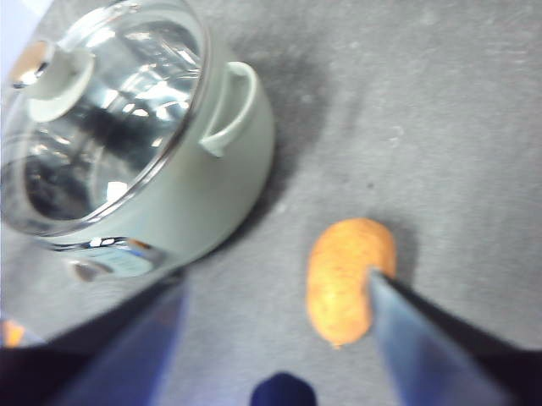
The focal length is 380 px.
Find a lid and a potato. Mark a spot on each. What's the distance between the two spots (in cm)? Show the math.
Lid: at (96, 116), depth ≈ 40.9 cm
Potato: at (354, 245), depth ≈ 27.6 cm
Offset across the image ≈ 27.7 cm
Depth offset = 40.9 - 27.6 = 13.3 cm
Total distance = √(offset across the image² + depth offset²) = √(27.7² + 13.3²) = 30.7 cm
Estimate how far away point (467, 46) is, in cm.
35.1
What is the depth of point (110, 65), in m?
0.382
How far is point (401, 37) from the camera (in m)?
0.386
